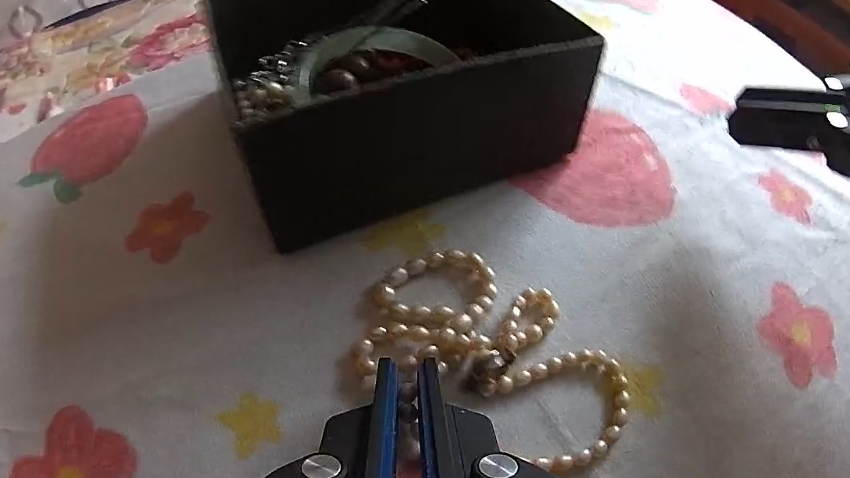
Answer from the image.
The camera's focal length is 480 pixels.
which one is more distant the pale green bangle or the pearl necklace The pale green bangle
